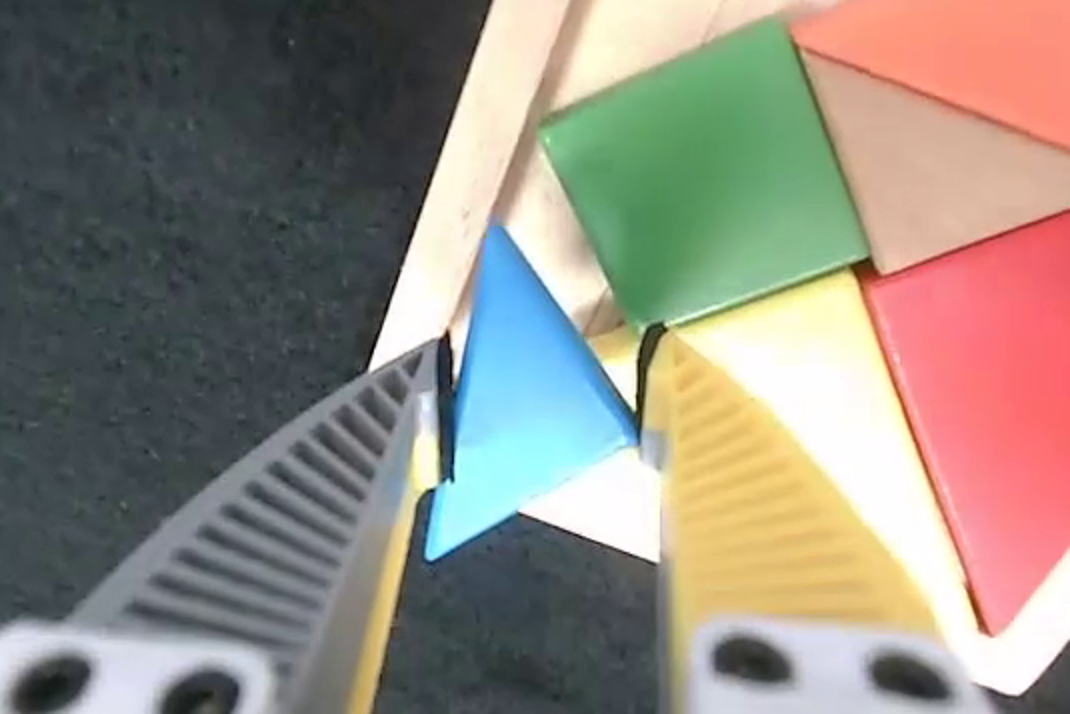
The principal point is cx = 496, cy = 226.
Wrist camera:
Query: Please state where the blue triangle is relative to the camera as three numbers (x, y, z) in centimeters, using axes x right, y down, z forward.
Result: 0.6, 2.4, 11.3
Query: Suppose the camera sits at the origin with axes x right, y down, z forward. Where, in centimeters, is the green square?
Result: 2.8, -0.8, 12.4
